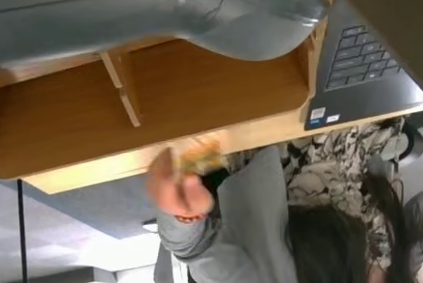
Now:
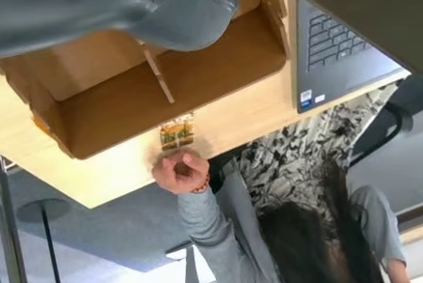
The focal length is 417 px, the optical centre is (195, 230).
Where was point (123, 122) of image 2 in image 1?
[67, 140]
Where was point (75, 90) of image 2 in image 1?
[8, 81]
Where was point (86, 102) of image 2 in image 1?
[21, 100]
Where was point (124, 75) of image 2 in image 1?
[80, 72]
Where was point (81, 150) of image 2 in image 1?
[3, 168]
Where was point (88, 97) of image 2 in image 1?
[25, 93]
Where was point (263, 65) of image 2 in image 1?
[274, 98]
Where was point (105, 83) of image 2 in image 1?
[52, 78]
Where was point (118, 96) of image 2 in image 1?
[67, 100]
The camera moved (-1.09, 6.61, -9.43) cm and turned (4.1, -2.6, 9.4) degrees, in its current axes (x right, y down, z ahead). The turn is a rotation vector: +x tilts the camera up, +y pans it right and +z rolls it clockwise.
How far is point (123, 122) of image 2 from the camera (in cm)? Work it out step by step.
Match in image 1: (67, 140)
Lens distortion: small
Corrected for the turn = (67, 140) rotated by (-4.1, 2.6, -9.4) degrees = (78, 192)
Parallax in y = 192 − 122 = 70 px
Pixels from centre = 192 − 230 = -38 px
Depth = (focal length × move down − pixels from centre × move ahead) / parallax = (417 × 6.61 − (-38) × (-9.43)) / 70 = (2756.37 − 358.34) / 70 = 2398.03 / 70 = 34.3 cm
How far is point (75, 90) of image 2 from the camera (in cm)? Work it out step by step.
Match in image 1: (8, 81)
Lens distortion: small
Corrected for the turn = (8, 81) rotated by (-4.1, 2.6, -9.4) degrees = (15, 146)
Parallax in x = 15 − 75 = -60 px
Pixels from centre = 15 − 195 = -180 px
Depth = (focal length × move right − pixels from centre × move ahead) / parallax = (417 × (-1.09) − (-180) × (-9.43)) / (-60) = (-454.53 − 1697.4) / (-60) = -2151.93 / (-60) = 35.9 cm
